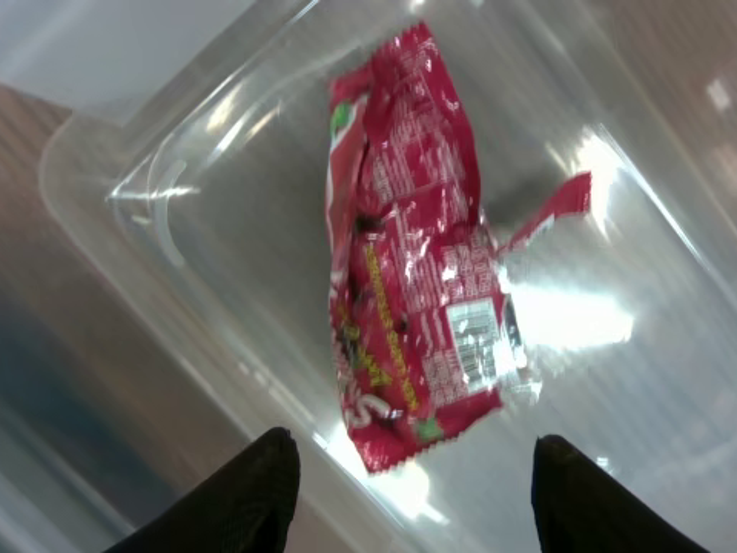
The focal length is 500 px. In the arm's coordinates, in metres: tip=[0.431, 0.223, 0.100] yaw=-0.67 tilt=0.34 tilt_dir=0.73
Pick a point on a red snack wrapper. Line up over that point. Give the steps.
Red snack wrapper: pixel (424, 331)
Going straight down, the gripper lands at: (401, 351)
Offset right in the picture ≈ 0.008 m
Offset up in the picture ≈ 0.008 m
Picture right, in the arm's axes = (cos(yaw), sin(yaw)) = (cos(-0.67), sin(-0.67)) = (0.784, -0.621)
Picture up, in the arm's axes = (-sin(yaw), cos(yaw)) = (0.621, 0.784)
Move = offset right · picture right + offset up · picture up = 0.008 · (0.784, -0.621) + 0.008 · (0.621, 0.784) = (0.011, 0.001) m
Goal = tip + move = (0.431, 0.223) + (0.011, 0.001) = (0.442, 0.224) m
Distance to move = √(0.011² + 0.001²) = 0.011 m
Lined up already (within 0.02 m)? 0.011 < 0.02, so yes
